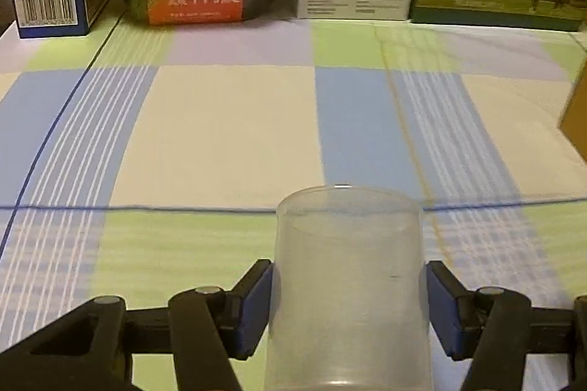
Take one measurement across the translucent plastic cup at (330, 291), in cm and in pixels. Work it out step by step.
Physical span ~ 4.6 cm
Endpoints: (272, 291), (426, 291)
Apparent span = 426 - 272 = 154 px
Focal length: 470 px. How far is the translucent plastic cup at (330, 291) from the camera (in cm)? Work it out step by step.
Depth = focal length * physical span / apparent span = 470 * 4.6 / 154 = 14.0 cm
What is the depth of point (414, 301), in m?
0.132
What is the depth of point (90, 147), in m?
0.309
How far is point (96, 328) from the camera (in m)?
0.077
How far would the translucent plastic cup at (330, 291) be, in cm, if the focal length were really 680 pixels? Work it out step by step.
Depth = focal length * physical span / apparent span = 680 * 4.6 / 154 = 20.3 cm
